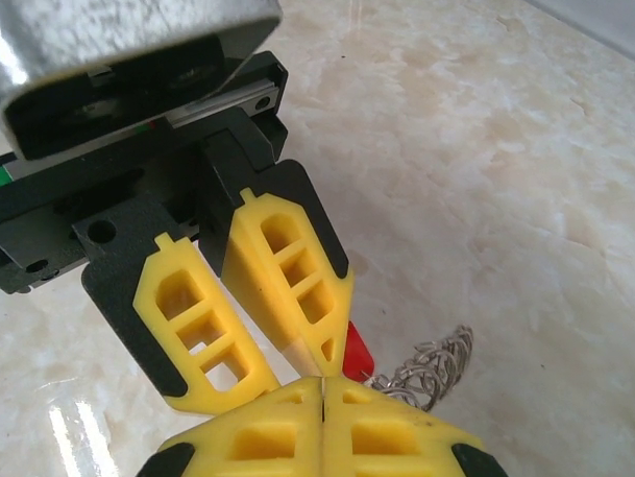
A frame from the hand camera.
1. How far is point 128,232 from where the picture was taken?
10.4 centimeters.
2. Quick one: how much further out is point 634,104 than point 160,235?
31.3 centimeters.
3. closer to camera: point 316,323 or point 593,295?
Point 316,323.
